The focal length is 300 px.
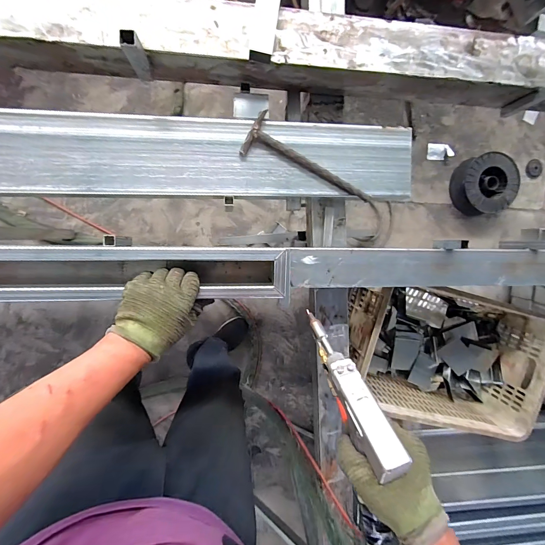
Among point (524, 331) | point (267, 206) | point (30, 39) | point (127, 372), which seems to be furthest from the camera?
point (267, 206)

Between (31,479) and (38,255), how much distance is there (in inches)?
12.17

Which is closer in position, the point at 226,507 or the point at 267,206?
the point at 226,507

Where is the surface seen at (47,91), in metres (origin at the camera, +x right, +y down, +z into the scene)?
(-0.838, -0.675, 1.141)

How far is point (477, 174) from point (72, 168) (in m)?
1.416

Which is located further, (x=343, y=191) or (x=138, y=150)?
(x=343, y=191)

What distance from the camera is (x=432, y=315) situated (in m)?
0.907

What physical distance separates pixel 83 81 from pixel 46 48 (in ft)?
2.548

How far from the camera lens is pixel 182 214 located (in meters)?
1.256

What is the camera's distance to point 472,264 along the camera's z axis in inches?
25.02

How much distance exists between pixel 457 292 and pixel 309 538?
38.36 inches

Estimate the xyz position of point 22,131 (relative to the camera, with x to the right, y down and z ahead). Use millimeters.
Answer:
(-436, -247, 537)

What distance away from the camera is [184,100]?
1.197m

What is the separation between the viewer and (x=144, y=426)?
66.0 cm

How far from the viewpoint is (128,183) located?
0.575 metres

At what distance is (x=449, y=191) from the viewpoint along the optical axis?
135.1 centimetres

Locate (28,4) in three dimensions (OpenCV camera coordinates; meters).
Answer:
(-0.393, -0.432, 0.491)

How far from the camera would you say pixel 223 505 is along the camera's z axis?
19.82 inches

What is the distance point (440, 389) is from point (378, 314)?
0.441 metres

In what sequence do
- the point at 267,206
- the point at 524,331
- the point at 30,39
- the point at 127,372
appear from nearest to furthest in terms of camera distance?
the point at 127,372 → the point at 30,39 → the point at 524,331 → the point at 267,206

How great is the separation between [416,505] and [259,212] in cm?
111.4

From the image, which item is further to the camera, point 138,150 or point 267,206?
point 267,206

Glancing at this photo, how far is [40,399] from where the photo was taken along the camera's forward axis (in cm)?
30.8
